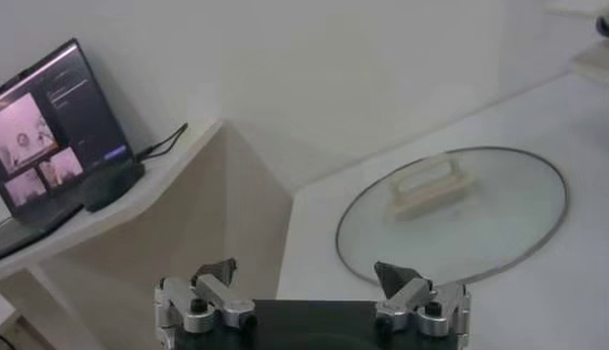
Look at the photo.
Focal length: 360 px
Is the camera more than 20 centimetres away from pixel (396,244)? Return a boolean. true
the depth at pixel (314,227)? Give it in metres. 0.567 metres
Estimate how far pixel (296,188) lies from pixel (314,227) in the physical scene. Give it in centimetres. 18.5 centimetres
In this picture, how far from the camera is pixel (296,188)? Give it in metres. 0.741 metres
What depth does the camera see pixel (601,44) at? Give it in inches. 13.0 inches
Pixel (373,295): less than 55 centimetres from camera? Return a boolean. true
